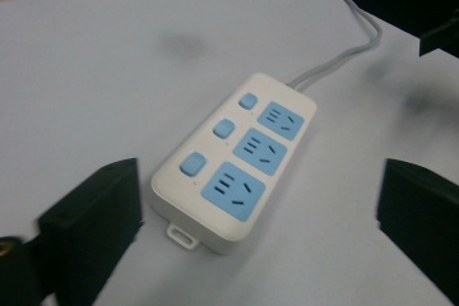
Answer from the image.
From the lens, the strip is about one hundred ninety-nine millimetres away.
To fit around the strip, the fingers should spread seventy-two millimetres.
